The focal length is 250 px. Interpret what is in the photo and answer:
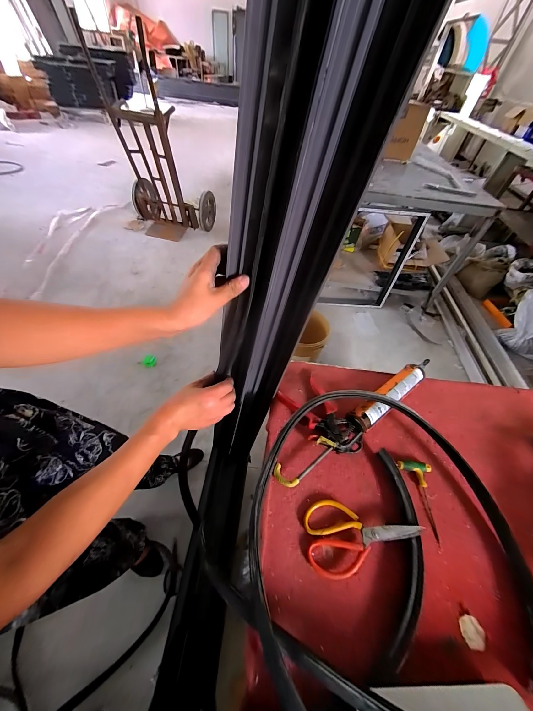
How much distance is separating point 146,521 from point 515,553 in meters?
1.205

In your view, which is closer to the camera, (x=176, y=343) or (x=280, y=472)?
(x=280, y=472)

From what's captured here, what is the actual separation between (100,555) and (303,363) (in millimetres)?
656

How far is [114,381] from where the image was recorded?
5.023 feet

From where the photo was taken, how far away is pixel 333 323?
2000 millimetres

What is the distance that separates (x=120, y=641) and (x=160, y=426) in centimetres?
102.8

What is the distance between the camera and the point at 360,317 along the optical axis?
2.048 m

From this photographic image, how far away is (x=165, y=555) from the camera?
39.96 inches

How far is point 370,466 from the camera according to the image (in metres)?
0.513

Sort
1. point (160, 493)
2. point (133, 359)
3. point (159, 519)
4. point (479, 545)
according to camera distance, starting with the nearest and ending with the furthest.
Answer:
point (479, 545) < point (159, 519) < point (160, 493) < point (133, 359)

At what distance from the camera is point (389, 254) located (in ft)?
7.371

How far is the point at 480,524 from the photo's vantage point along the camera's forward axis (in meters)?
0.466

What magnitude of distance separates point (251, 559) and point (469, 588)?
0.359m

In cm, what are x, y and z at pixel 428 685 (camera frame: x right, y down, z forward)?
(20.6, 41.9, 31.9)

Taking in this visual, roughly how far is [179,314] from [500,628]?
25.93 inches

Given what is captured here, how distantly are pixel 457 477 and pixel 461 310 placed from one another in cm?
229.4

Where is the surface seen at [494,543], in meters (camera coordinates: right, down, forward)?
(0.406, 0.333, 0.446)

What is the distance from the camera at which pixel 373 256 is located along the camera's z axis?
232.2 centimetres

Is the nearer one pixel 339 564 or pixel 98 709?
pixel 339 564

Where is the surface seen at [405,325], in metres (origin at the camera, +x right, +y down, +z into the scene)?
(1.144, -0.247, 2.050)

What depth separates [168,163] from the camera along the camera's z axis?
2.171 metres

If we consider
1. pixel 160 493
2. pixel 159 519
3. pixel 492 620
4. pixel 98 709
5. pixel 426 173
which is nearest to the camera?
pixel 492 620
